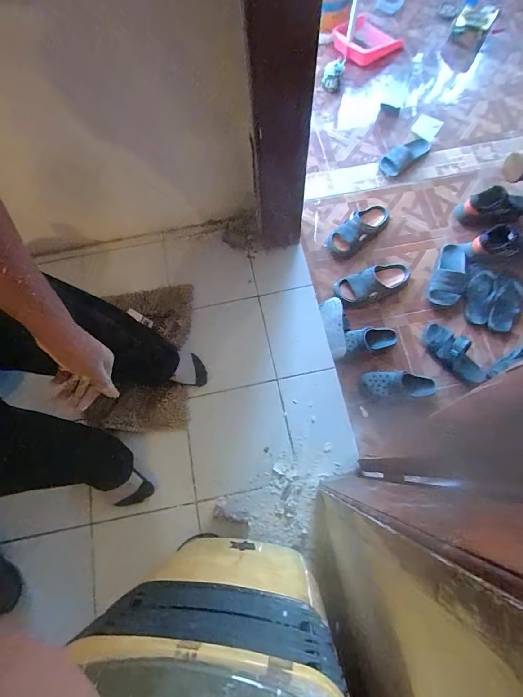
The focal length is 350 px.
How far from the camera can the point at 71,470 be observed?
950 millimetres

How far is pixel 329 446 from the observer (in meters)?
1.024

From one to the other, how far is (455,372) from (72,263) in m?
1.511

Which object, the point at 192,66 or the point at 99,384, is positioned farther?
the point at 192,66

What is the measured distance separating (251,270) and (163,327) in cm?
37.1

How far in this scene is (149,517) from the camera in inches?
39.09

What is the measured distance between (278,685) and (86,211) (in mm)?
1399

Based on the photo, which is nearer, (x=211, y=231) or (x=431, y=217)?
(x=211, y=231)

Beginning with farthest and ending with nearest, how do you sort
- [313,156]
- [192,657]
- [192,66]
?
[313,156], [192,66], [192,657]

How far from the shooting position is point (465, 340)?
1.286 m

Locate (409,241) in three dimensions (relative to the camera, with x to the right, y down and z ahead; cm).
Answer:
(65.8, -47.3, 153.2)

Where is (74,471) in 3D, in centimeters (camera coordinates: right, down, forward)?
(-51.4, 33.9, 95.1)

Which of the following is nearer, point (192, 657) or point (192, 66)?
point (192, 657)

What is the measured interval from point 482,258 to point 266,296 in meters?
1.021

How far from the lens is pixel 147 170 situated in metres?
1.056

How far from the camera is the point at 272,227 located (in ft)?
4.268

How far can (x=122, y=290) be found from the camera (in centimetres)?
133.6

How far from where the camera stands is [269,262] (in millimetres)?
1249

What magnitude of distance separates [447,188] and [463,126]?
746 millimetres

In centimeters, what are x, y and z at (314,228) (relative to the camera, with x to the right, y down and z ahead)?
(24.5, -55.2, 159.3)

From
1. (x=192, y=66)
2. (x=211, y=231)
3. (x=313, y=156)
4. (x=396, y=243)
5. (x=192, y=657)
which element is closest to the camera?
(x=192, y=657)

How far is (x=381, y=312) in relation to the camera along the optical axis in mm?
1399

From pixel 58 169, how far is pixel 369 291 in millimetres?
1205
